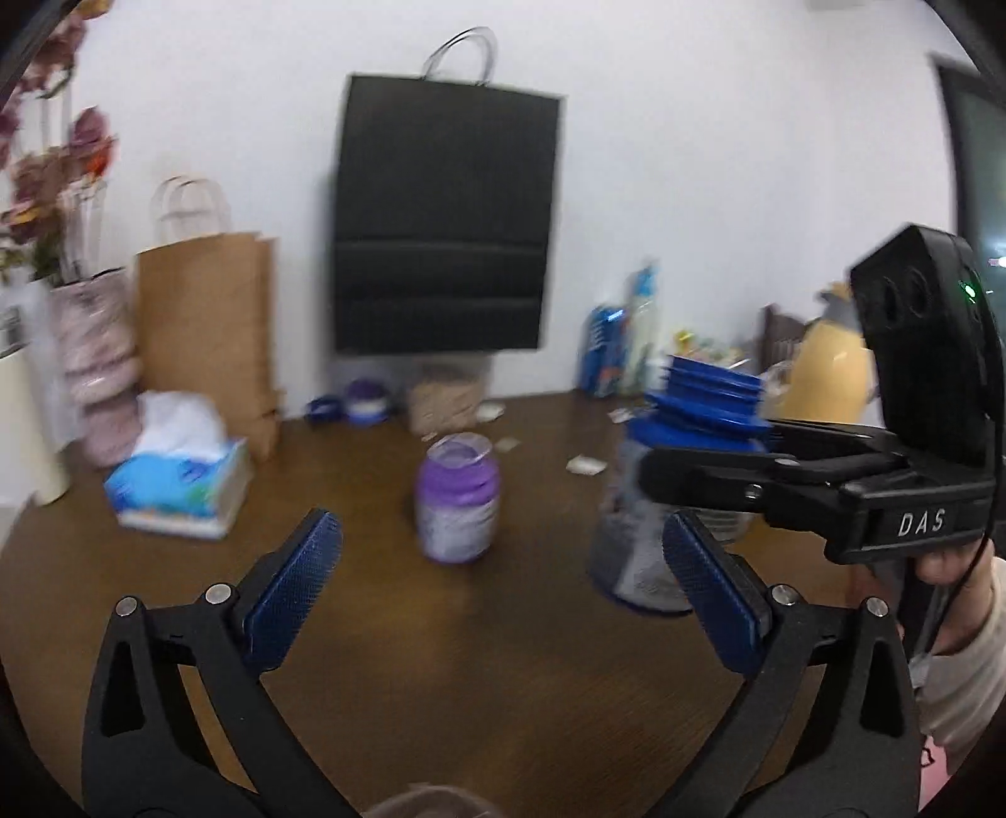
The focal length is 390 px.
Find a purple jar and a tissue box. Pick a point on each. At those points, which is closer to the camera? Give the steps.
Purple jar: pixel (458, 504), depth ≈ 28.2 cm
Tissue box: pixel (180, 485), depth ≈ 24.8 cm
Compare the depths: 24.8 < 28.2
Closer: tissue box
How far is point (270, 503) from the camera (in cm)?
33.2
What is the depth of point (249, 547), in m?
0.274
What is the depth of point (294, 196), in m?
0.391
